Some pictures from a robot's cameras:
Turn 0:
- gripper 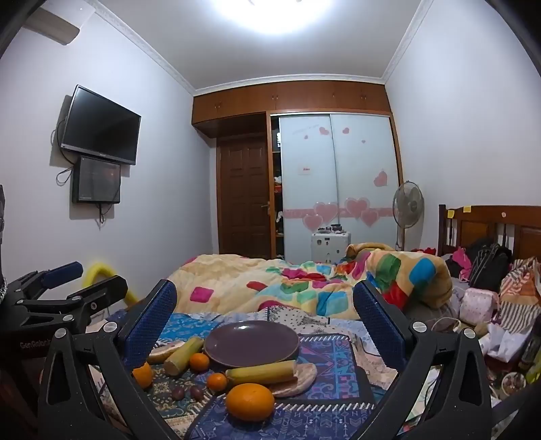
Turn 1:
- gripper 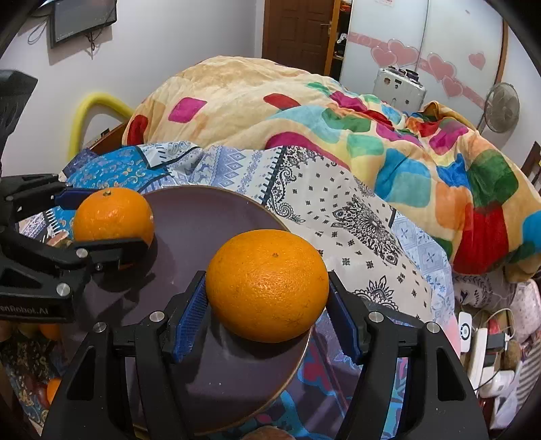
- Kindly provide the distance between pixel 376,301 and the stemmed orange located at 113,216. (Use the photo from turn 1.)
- 0.19 meters
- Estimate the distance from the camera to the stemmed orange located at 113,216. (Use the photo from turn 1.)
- 0.11 meters
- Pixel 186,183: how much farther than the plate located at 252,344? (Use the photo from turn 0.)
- 1.99 meters
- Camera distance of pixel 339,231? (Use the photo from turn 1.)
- 0.19 meters
